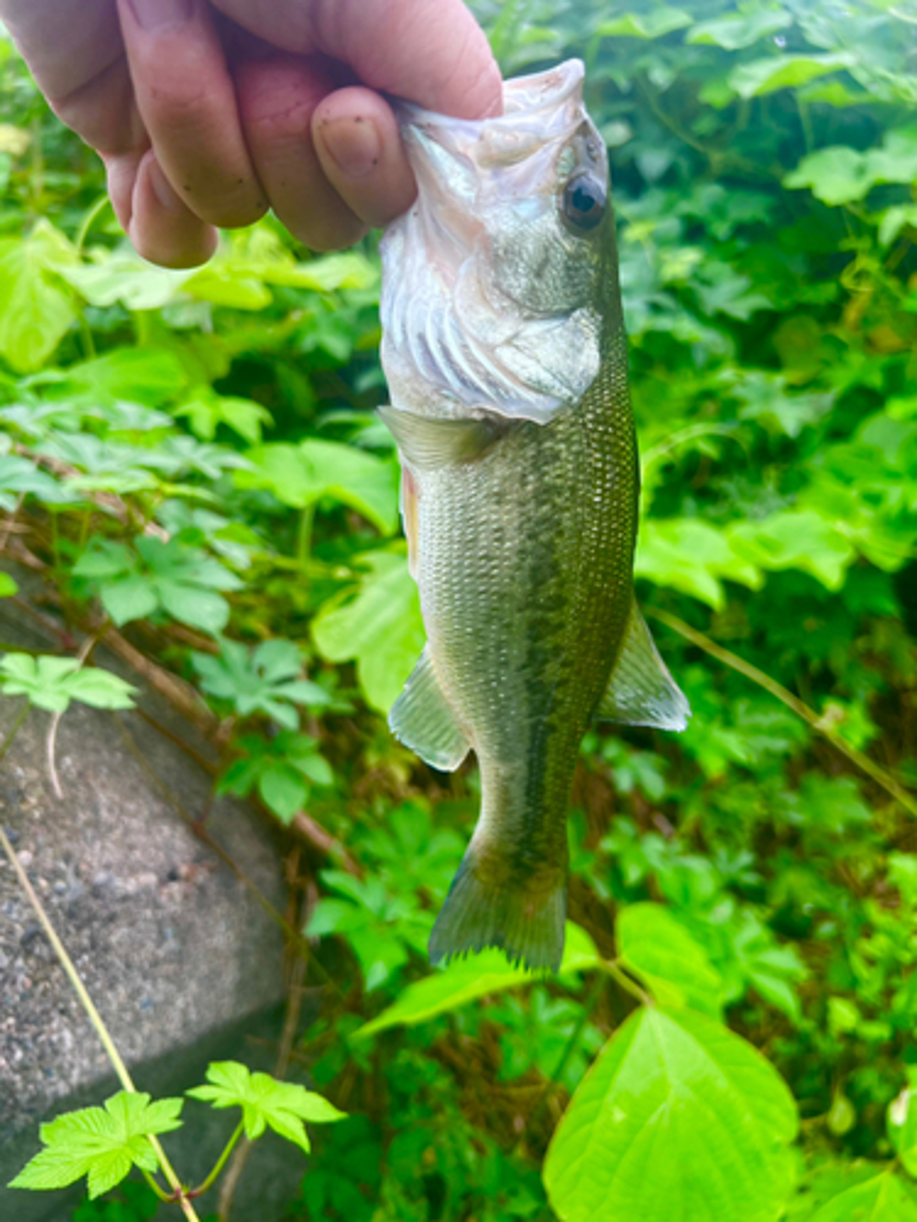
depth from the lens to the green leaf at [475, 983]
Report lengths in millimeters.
278
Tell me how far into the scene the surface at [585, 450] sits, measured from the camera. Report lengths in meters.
0.22
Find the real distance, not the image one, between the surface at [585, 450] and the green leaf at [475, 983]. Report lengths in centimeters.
14
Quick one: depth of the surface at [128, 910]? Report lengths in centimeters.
29
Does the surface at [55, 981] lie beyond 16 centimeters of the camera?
yep
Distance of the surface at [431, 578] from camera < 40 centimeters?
yep
